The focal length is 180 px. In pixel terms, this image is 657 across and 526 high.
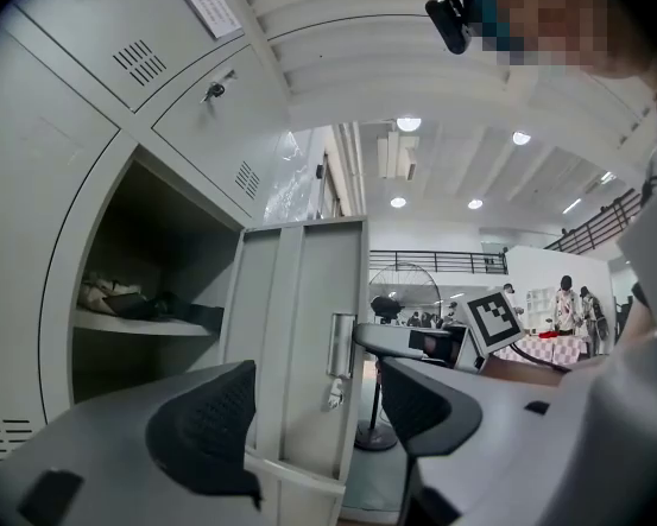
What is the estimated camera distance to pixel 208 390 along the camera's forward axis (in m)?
0.048

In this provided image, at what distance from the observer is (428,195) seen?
18.025 ft

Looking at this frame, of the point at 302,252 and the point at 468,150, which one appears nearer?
the point at 302,252

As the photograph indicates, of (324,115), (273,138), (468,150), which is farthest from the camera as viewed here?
(468,150)

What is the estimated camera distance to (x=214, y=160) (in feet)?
0.846

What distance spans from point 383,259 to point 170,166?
664.8cm

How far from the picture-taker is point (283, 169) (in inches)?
25.54

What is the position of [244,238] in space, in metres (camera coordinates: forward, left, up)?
(0.350, 0.175, 0.053)

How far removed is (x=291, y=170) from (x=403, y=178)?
544.7cm

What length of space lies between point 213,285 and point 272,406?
0.300 m

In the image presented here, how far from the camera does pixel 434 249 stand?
5998 millimetres

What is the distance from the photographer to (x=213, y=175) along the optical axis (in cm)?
26.1

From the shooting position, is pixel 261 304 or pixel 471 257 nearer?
pixel 261 304

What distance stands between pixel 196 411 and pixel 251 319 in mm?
274

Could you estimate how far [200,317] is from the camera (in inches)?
12.41

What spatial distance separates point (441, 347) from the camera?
0.163 meters

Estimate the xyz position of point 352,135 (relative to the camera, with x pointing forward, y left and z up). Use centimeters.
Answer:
(365.6, -56.9, 291.8)

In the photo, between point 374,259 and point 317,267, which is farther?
point 374,259

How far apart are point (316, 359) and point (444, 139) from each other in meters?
5.608

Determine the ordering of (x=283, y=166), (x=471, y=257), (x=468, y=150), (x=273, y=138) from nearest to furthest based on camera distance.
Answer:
(x=273, y=138), (x=283, y=166), (x=468, y=150), (x=471, y=257)

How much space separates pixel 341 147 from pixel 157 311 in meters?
4.645

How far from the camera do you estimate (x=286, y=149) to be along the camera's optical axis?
2.200 feet

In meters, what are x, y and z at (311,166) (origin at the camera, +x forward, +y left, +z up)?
(2.056, 0.194, 1.182)
